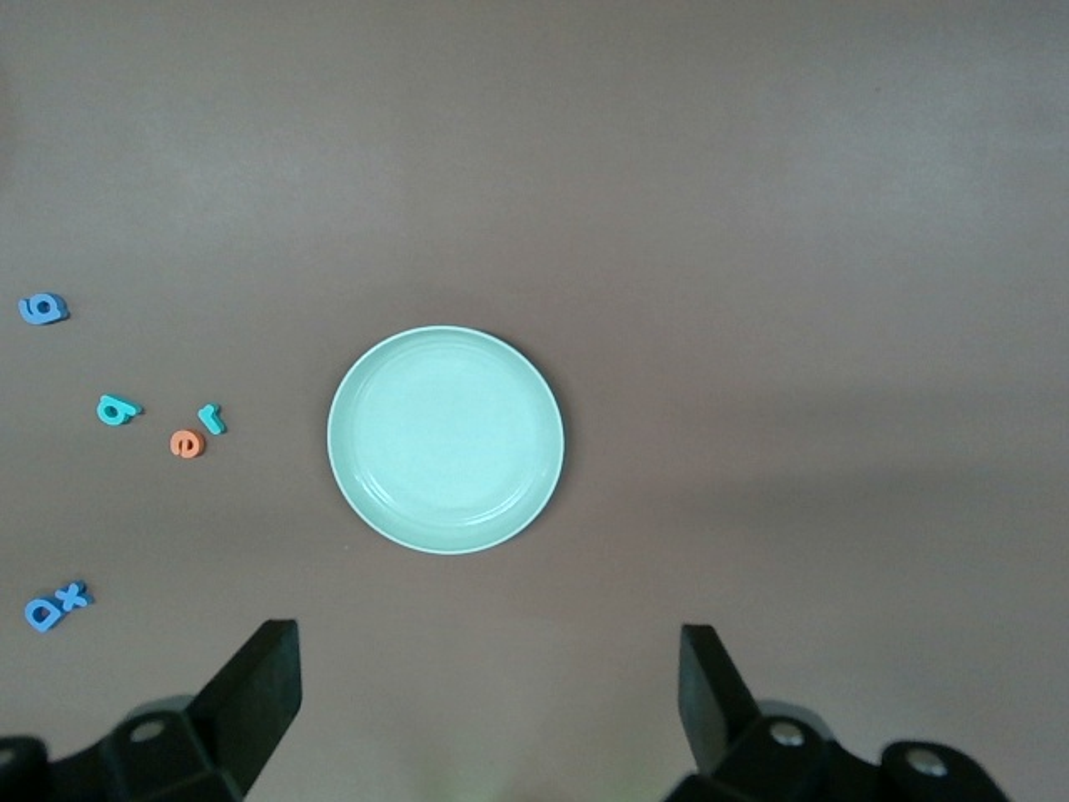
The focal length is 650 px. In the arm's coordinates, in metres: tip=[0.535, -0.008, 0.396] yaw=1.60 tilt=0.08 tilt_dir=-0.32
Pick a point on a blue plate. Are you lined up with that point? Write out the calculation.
Blue plate: pixel (443, 425)
Where the gripper would land: (533, 389)
Offset right in the picture ~ -0.078 m
Offset up in the picture ~ -0.033 m
Picture right, in the arm's axes = (cos(yaw), sin(yaw)) = (cos(1.60), sin(1.60)) = (-0.029, 1.000)
Picture up, in the arm's axes = (-sin(yaw), cos(yaw)) = (-1.000, -0.029)
Move = offset right * picture right + offset up * picture up = -0.078 * (-0.029, 1.000) + (-0.033) * (-1.000, -0.029) = (0.035, -0.077) m
New position = tip + move = (0.535, -0.008) + (0.035, -0.077) = (0.570, -0.085) m
Length of the move = sqrt(0.035**2 + (-0.077)**2) = 0.085 m
Lined up (within 0.02 m)? 0.085 >= 0.02, so no
